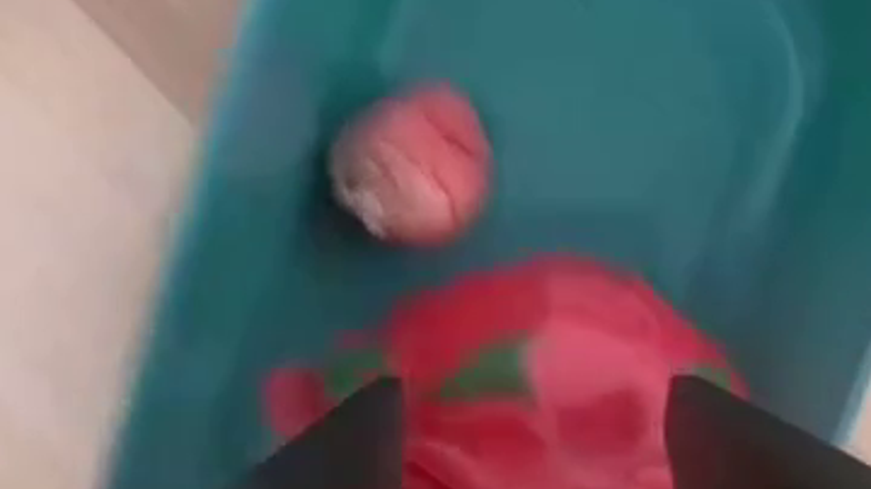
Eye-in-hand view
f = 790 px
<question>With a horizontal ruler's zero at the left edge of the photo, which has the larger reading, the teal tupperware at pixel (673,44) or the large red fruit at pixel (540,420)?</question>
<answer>The teal tupperware</answer>
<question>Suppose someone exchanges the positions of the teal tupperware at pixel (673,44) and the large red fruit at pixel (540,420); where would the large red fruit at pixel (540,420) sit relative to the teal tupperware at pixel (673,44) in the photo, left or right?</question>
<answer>Right</answer>
